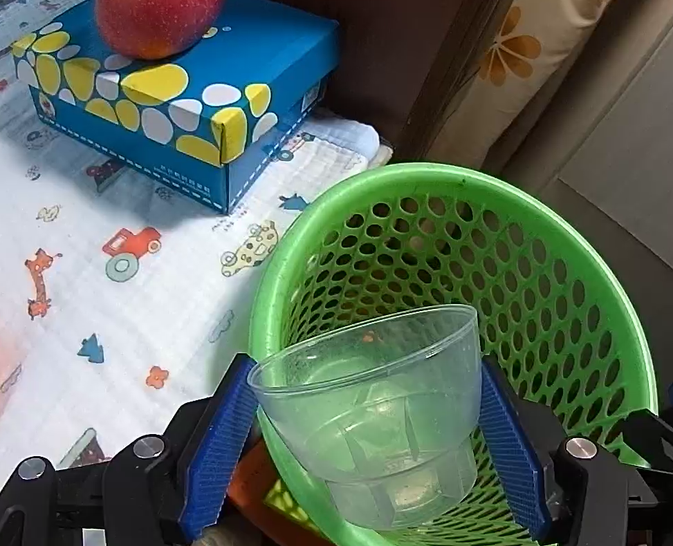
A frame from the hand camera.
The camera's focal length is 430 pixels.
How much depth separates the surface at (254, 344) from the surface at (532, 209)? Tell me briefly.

Roughly 10.3 centimeters farther from the camera.

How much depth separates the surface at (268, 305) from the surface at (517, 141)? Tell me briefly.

Roughly 58.2 centimeters farther from the camera.

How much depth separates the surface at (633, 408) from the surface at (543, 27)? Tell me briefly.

Roughly 23.6 centimeters farther from the camera.

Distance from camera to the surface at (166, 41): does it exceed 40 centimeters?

Nope.

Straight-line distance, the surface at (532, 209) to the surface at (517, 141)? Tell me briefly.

Just about 58.0 centimeters.

